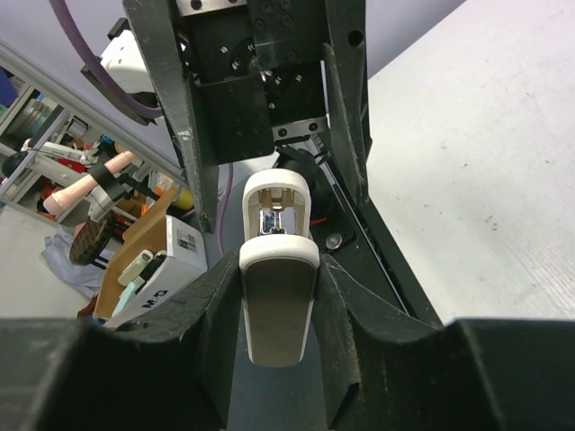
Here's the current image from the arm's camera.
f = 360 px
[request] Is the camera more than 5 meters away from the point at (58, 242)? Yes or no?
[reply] No.
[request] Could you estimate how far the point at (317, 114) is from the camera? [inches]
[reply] 8.7 inches.
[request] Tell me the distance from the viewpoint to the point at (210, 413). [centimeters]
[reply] 8.3 centimeters.
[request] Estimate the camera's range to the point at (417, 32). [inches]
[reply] 30.3 inches.
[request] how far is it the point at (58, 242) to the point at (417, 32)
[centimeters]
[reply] 277.6 centimeters.
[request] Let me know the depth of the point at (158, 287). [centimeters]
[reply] 75.0 centimeters.
